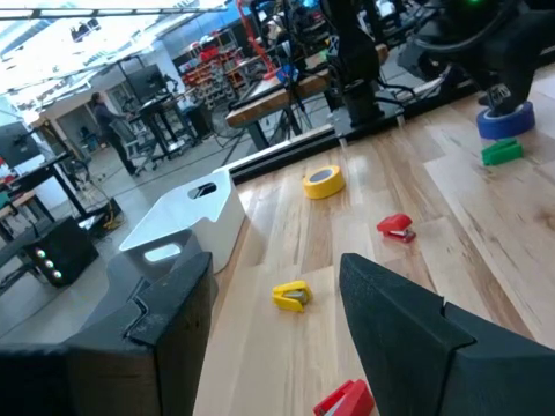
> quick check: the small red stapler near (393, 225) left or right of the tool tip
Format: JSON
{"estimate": "right"}
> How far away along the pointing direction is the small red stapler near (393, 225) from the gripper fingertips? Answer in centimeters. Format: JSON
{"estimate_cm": 28}
